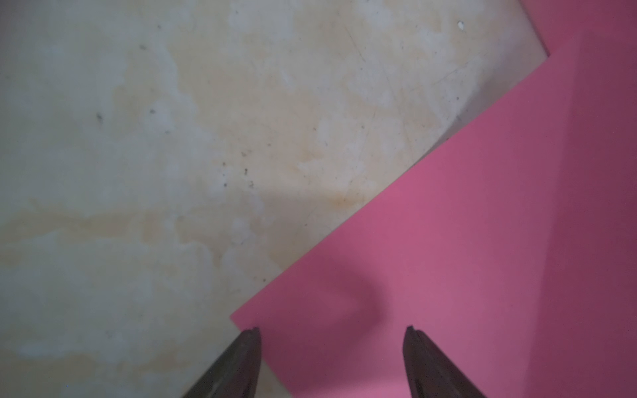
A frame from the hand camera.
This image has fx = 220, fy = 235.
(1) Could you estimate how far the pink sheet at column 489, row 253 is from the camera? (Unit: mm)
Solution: 114mm
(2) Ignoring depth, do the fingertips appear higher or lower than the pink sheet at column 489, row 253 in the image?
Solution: lower
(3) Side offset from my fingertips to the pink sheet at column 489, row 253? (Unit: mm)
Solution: 85mm to the right
